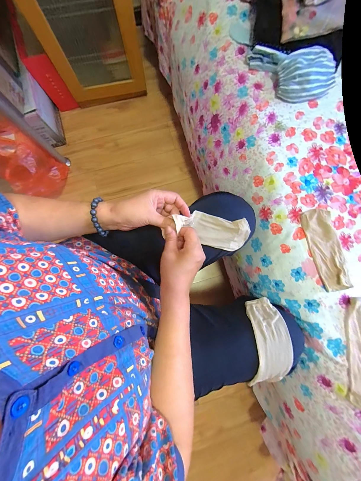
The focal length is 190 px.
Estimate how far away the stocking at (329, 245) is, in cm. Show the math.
Edges: (311, 209), (340, 291)
Real size ≈ 18.7 cm
Size in the image = √((340 − 311)² + (291 − 209)²) = 87 px
Depth = focal length × real size / size in the image = 190 × 18.7 / 87 = 40.8 cm
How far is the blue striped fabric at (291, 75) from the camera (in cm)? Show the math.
Edges: (249, 67), (336, 68)
Real size ≈ 20.0 cm
Size in the image = √((336 − 249)² + (68 − 67)²) = 87 px
Depth = focal length × real size / size in the image = 190 × 20.0 / 87 = 43.7 cm
